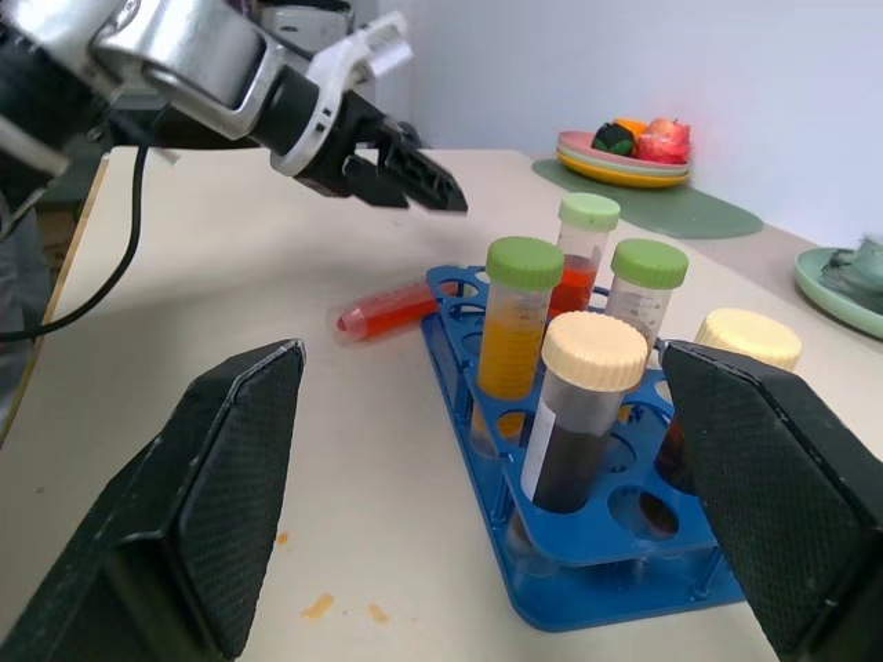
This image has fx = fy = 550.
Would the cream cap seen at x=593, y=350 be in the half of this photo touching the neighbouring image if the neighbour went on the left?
No
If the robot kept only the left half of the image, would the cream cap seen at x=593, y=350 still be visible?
No
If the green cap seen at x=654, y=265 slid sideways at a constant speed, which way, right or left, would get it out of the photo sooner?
Right
